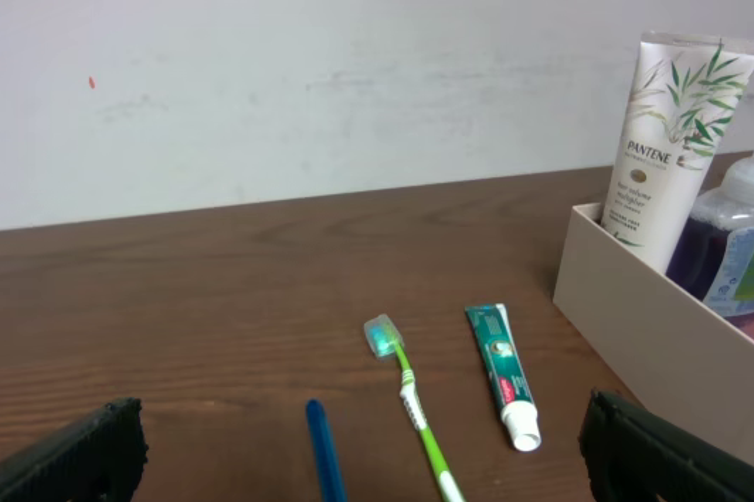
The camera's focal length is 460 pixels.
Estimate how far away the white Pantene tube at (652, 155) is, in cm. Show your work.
Real span ≈ 12.8 cm
Edge pixels: (616, 237), (705, 38)
Span in the image = √((705 − 616)² + (237 − 38)²) = 218 px
Distance from the camera = focal length × real span ÷ span in the image = 460 × 12.8 ÷ 218 = 27.0 cm
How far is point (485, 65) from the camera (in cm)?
57.4
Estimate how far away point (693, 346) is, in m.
0.253
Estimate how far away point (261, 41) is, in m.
0.529
